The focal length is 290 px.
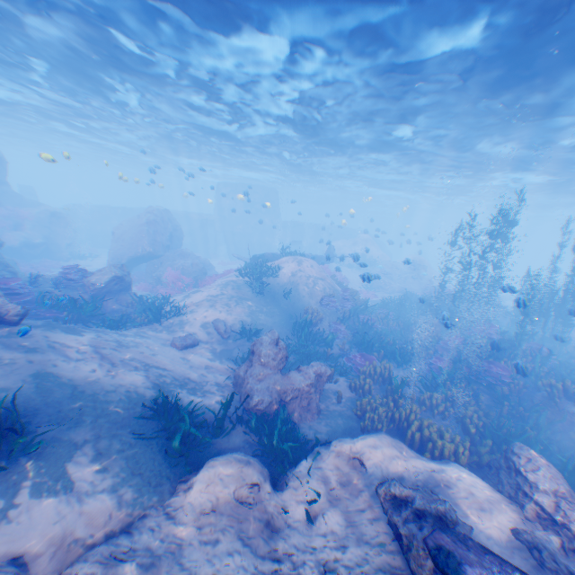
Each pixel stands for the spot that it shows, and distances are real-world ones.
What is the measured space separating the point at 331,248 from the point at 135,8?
21.8 metres

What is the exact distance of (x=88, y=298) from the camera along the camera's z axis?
1357 centimetres

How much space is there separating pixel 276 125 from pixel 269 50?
9.10 meters

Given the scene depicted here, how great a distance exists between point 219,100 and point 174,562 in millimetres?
20576

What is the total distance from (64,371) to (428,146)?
81.5 ft

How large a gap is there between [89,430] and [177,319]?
843cm

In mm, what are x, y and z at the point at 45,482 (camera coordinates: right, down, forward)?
(-4076, 3290, 4840)

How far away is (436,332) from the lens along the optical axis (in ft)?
51.5

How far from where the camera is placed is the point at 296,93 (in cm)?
1546

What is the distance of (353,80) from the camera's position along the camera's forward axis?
13.4 metres

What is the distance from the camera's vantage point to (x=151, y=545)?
4543 millimetres

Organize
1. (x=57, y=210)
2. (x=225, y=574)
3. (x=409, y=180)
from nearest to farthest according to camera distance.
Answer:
(x=225, y=574), (x=57, y=210), (x=409, y=180)

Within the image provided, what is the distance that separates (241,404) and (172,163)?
144 ft

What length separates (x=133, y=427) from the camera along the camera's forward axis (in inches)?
256

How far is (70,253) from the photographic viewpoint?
28.3m

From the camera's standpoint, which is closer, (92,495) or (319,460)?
(92,495)

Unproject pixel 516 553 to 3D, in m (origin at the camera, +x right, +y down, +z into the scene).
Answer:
(4.15, 4.84, 5.22)

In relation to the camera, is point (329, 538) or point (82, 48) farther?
point (82, 48)

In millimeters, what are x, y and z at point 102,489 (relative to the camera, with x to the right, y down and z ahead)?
(-3309, 3615, 5152)

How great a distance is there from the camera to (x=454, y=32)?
31.6 ft

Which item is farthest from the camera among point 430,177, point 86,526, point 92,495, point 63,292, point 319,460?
point 430,177

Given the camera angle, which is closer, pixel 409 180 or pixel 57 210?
pixel 57 210

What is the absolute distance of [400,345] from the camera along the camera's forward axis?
48.9 ft
